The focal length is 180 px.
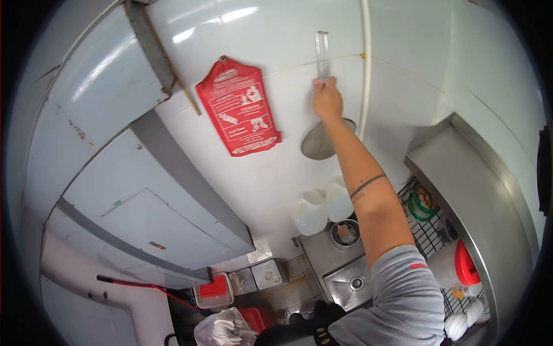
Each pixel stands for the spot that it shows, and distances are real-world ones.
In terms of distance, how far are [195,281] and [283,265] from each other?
1024 mm

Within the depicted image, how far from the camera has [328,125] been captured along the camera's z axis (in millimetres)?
401

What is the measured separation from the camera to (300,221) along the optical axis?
2.819 ft

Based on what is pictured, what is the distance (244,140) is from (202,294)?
1.586 metres

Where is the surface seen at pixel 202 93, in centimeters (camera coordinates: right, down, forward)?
(-17.6, -17.6, 35.2)

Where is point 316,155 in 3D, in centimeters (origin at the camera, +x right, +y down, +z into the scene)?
(13.0, -5.5, 62.3)

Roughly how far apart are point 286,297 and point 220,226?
1495 mm

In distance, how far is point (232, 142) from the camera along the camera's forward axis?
47.3 centimetres

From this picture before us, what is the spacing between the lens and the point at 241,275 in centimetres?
140.6

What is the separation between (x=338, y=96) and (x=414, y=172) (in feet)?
0.918

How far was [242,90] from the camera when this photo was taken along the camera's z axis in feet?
1.222

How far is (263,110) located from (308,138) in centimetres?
20.2

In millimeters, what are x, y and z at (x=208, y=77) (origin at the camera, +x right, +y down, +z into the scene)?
(-159, -208, 335)

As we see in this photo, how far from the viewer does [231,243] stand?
662 mm

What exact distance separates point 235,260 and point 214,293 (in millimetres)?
392

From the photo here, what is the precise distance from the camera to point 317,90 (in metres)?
0.425

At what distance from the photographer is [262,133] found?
18.52 inches

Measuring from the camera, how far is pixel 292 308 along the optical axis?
1.401m
